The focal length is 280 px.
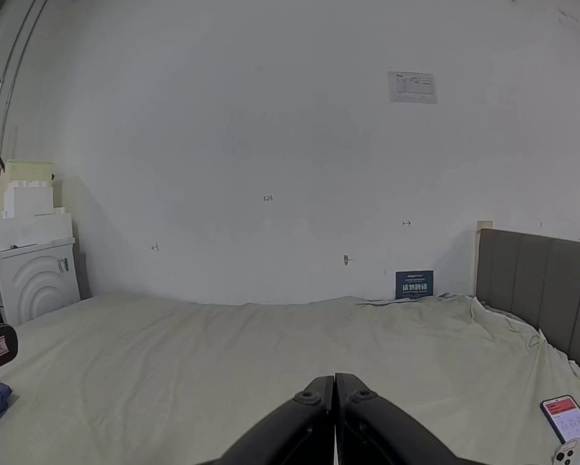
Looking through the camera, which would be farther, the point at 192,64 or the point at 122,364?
the point at 192,64

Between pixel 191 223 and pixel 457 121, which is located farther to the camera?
pixel 191 223

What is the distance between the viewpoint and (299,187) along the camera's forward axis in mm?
1208

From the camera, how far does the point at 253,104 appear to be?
122.8 cm

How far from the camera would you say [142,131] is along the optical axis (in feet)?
4.459

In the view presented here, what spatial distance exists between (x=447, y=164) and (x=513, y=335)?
793mm

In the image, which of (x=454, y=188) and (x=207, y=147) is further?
(x=207, y=147)

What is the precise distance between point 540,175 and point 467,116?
48.5 centimetres

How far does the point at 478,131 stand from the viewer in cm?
102.7

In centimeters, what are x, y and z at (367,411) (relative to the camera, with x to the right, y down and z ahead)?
(2.1, 5.2, 6.7)

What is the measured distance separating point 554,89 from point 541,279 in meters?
1.240

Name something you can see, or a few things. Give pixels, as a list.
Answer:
- small white controller (571, 460)
- phone (571, 428)

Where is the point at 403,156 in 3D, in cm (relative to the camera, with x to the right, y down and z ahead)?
(48.1, -34.0, 111.1)

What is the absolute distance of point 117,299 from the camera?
1284mm

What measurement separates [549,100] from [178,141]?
77.15 inches

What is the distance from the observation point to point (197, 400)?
50.4cm

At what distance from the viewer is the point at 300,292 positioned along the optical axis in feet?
4.035

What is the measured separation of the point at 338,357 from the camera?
64.9cm
